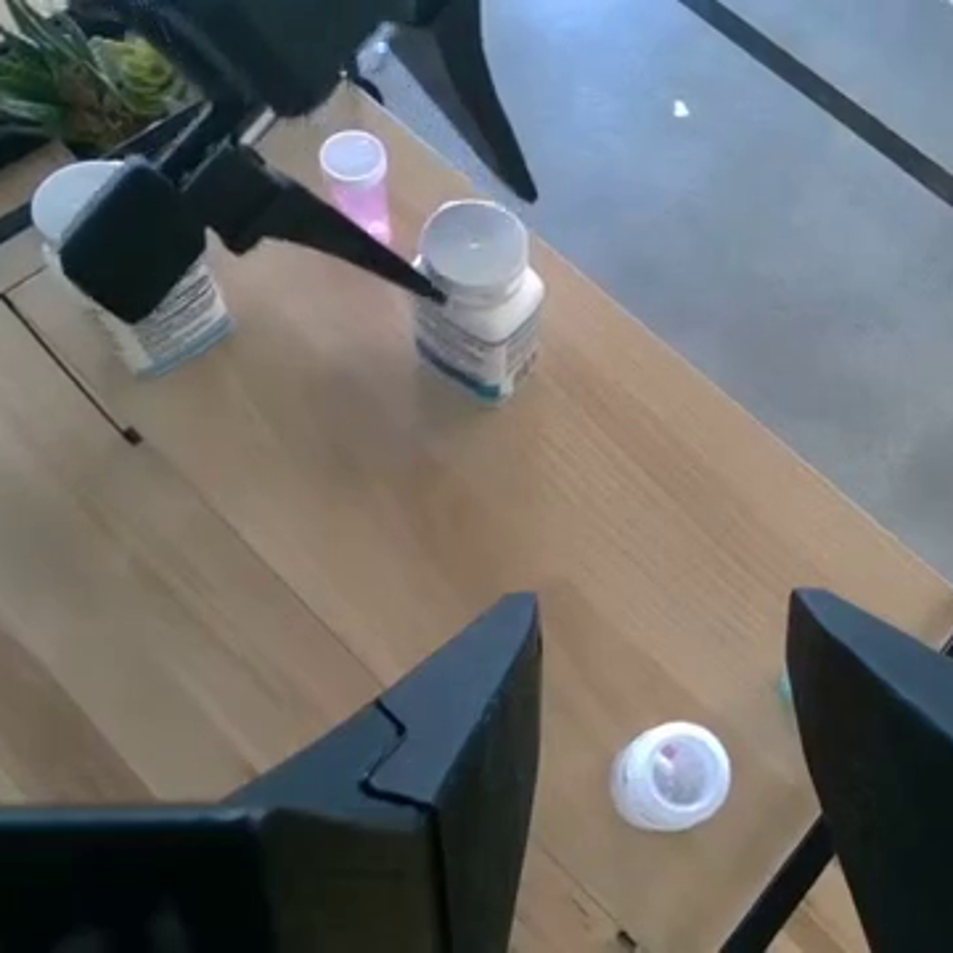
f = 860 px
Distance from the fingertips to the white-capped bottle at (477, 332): 24.2 cm.
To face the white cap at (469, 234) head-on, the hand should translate 5.7 cm to the left and 2.9 cm up.
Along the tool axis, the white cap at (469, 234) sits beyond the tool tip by 23.2 cm.
